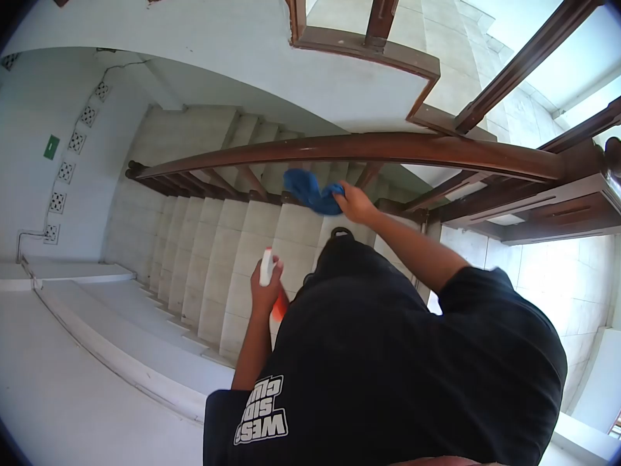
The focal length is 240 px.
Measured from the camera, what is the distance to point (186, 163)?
4.947 ft

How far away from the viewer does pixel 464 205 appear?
882 mm

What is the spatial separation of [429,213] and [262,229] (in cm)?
112.9

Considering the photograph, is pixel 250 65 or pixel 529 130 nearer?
pixel 250 65

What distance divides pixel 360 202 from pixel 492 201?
63.4 centimetres

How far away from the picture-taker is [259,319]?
51.2 cm

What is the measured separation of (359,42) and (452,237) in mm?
1036

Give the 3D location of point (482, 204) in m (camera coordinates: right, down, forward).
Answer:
(0.705, -0.120, 0.789)

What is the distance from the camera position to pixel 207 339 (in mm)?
1770

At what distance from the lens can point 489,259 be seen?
1042mm

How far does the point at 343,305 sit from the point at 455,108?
2.207 feet

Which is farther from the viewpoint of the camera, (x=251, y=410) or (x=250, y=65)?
(x=250, y=65)

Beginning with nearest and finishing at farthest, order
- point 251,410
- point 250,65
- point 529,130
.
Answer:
point 251,410 → point 250,65 → point 529,130

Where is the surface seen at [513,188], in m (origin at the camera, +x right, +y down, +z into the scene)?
(0.729, -0.165, 0.616)

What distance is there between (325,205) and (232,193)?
4.549 feet

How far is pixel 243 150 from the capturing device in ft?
3.432

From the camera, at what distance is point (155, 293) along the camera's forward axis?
2453 millimetres

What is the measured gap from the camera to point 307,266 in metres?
1.508

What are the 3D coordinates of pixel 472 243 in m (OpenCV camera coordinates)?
(0.848, 0.051, 1.046)

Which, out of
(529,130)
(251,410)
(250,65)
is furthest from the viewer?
(529,130)

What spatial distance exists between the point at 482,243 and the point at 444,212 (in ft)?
1.066

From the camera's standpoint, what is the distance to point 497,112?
2.487 ft
